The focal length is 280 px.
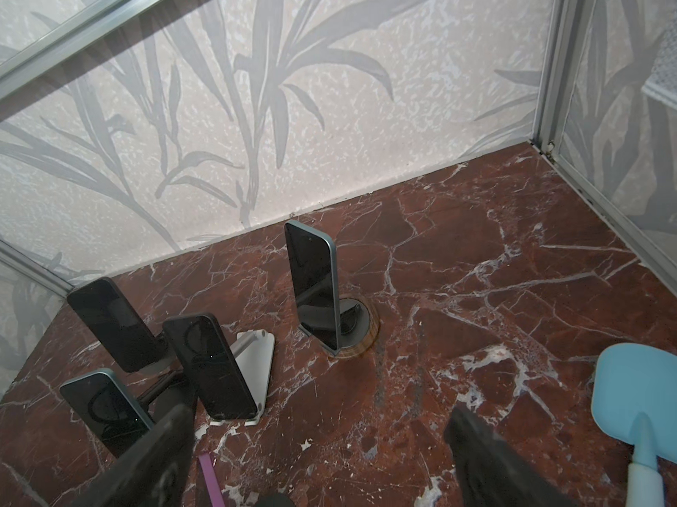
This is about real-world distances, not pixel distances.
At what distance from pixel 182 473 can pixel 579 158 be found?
0.64 metres

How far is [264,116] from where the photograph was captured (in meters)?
0.50

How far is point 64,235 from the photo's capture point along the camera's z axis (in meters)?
0.65

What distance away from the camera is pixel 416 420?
314mm

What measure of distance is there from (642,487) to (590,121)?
44.0 centimetres

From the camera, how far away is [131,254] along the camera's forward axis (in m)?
0.70

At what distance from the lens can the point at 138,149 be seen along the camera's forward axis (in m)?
0.52

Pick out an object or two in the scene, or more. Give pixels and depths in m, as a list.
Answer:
- light blue spatula [655, 408]: 0.261 m
- round stand [353, 326]: 0.388 m

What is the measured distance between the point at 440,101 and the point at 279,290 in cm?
41.0

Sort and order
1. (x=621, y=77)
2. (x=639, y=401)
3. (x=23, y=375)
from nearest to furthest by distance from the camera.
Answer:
(x=639, y=401), (x=621, y=77), (x=23, y=375)

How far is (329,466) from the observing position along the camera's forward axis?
1.017 feet

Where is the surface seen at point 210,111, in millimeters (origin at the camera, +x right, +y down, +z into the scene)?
(-225, -233, 485)

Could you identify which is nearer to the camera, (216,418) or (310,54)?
(216,418)

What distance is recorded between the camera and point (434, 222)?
18.59 inches

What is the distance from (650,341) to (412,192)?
339 millimetres

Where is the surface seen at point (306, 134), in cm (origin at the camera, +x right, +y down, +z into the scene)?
(-6.2, -20.6, 52.6)

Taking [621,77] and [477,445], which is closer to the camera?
[477,445]

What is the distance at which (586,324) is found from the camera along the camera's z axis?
324 mm
